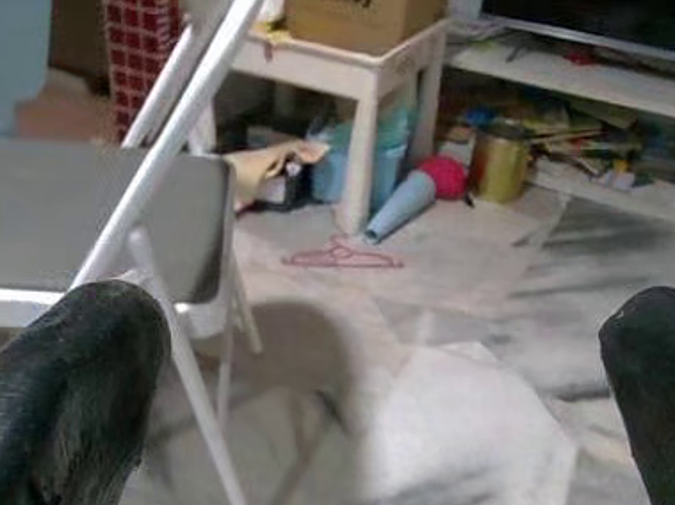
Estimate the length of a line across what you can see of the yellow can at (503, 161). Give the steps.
Physical size ≈ 14.0 cm
Endpoints: (472, 157), (528, 165)
Size in pixels = sqrt((528 - 472)^2 + (165 - 157)^2) = 57 px
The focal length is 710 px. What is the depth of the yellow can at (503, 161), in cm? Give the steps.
Depth = focal length * physical size / size in pixels = 710 * 14.0 / 57 = 174.4 cm
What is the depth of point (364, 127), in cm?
147.7
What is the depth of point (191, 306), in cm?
73.2
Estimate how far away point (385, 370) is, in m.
1.240
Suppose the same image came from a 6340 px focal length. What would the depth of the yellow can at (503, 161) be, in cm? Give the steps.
Depth = focal length * physical size / size in pixels = 6340 * 14.0 / 57 = 1557.2 cm
